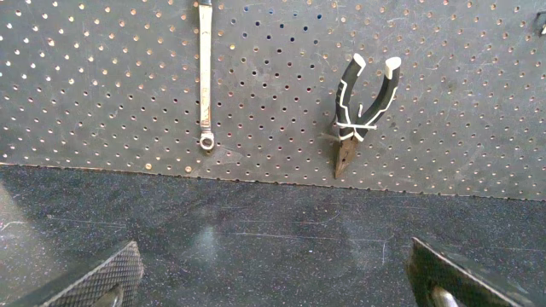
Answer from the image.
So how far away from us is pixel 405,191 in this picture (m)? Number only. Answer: 0.386
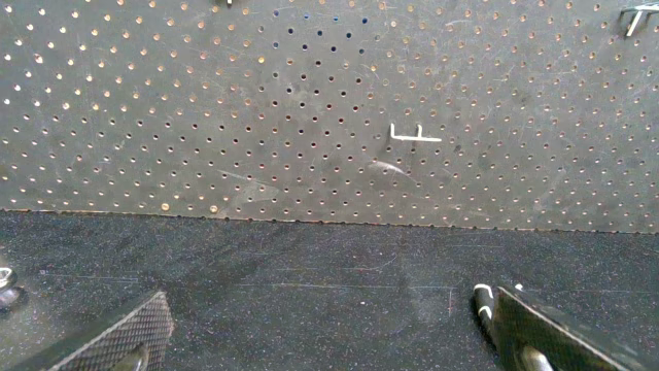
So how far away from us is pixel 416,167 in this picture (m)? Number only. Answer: 0.353
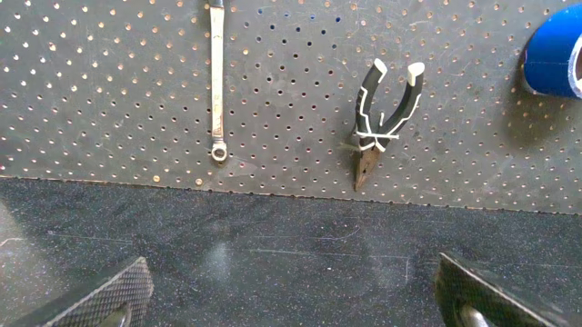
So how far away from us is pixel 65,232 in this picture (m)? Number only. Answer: 0.295
